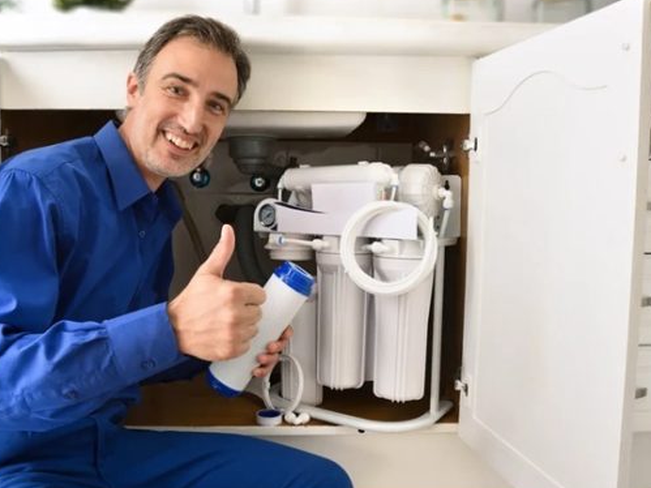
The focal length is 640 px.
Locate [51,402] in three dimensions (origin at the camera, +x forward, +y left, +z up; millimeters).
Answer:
(714, 307, -177)

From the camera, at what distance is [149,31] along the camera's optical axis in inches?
40.8

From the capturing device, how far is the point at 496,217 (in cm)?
104

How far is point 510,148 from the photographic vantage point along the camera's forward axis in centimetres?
99

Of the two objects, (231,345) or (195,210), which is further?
(195,210)

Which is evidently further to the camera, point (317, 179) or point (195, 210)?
point (195, 210)

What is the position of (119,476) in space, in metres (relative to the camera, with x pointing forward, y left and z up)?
(0.97, 0.31, -0.35)

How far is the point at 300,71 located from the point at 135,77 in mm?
285

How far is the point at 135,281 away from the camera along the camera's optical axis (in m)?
0.94

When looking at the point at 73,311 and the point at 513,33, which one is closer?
the point at 73,311

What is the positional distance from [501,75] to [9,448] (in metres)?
0.88

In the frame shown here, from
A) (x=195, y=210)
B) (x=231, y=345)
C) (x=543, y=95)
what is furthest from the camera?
(x=195, y=210)

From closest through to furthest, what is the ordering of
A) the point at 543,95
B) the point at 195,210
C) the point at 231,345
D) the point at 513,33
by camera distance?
the point at 231,345 → the point at 543,95 → the point at 513,33 → the point at 195,210

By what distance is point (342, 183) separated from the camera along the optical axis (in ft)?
3.73

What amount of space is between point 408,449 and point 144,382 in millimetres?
522

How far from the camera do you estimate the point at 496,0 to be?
141cm

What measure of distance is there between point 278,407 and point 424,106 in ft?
2.03

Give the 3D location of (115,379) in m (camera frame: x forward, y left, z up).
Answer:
(0.73, 0.24, -0.16)

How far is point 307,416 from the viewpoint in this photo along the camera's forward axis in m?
1.19

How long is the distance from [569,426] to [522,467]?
15cm

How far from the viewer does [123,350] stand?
0.73 meters

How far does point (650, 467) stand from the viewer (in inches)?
52.6

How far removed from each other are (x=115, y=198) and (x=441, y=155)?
63 cm
